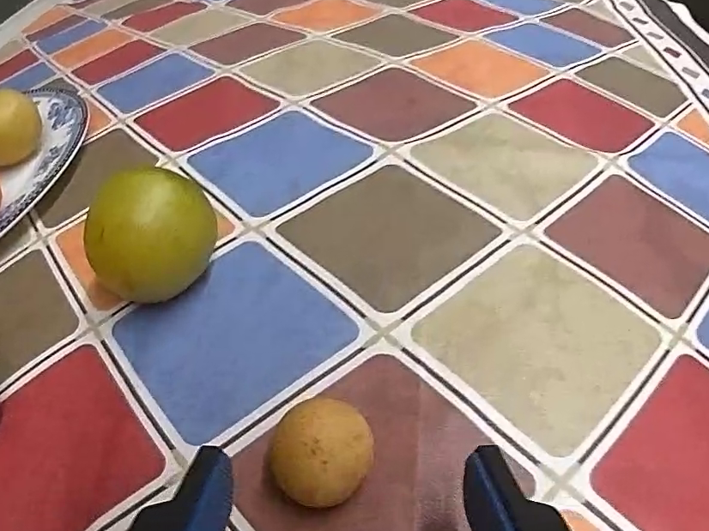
Question: Which way must the camera pan, right or left, for the large green-yellow citrus at (x=149, y=233) to leave the frame without ever passing the middle?
Answer: right

Question: If the round tan speckled fruit at (x=321, y=452) had been mistakenly moved to exactly where the large green-yellow citrus at (x=149, y=233) is, which way would it need to go back in the image, right or left?
Answer: right

